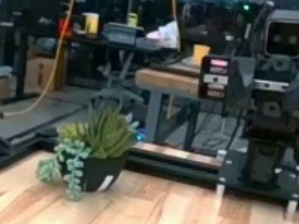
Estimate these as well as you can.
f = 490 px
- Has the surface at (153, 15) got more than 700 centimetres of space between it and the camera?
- No
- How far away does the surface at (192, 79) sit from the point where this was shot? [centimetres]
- 199.2 centimetres
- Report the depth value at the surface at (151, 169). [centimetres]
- 77.6 centimetres
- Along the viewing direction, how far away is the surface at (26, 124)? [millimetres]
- 3738 millimetres
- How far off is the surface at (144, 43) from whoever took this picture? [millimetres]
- 3784 millimetres
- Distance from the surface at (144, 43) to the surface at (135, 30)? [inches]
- 7.0 inches
